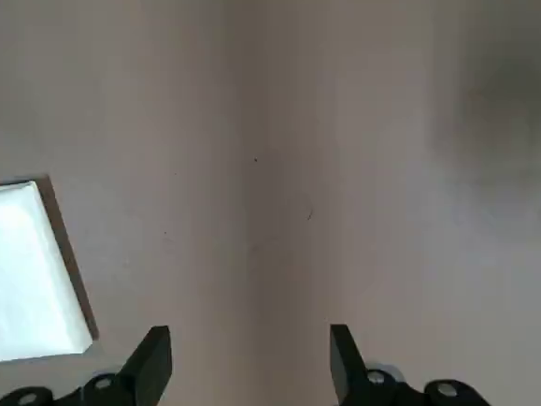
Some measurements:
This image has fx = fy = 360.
Between the point at [444, 85] and the point at [282, 184], what's the distance?
[A] 223 mm
[B] 422 mm
A
From this vantage point, how far off is the point at [338, 239]?
[A] 222 mm
[B] 479 mm
B
If I drew a straight line from the point at [492, 94] to the point at [148, 188], how long would it be?
[A] 272 mm
[B] 435 mm
B
Could you work out the distance between the point at [445, 134] and the point at [338, 239]?
[A] 975 mm
[B] 320 mm
[C] 559 mm
[D] 184 mm
D
Depth of the point at [163, 201] from the viewer?
[A] 978 mm
[B] 471 mm
[C] 227 mm
B
I want to know how far the point at [492, 94] is from the camera.
[A] 675 mm
[B] 421 mm
[C] 1082 mm
[D] 1735 mm
B
What's the distance to the point at [148, 188] from the camera position?
[A] 467 mm
[B] 662 mm
[C] 937 mm
[D] 1327 mm
A
